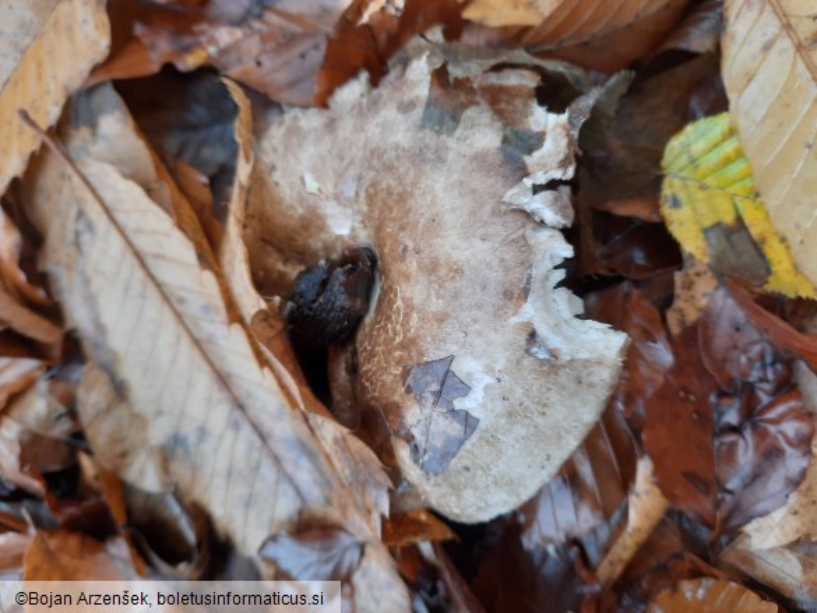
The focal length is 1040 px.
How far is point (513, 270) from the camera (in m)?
0.236
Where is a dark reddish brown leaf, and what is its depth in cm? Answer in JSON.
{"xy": [728, 422], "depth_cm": 26.5}
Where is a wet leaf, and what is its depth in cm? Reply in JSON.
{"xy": [201, 380], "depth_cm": 28.9}
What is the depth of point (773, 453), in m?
0.258
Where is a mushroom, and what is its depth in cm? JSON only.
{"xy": [447, 270], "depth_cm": 24.4}
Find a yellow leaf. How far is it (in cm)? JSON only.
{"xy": [724, 208], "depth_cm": 25.9}
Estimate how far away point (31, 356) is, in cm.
29.8
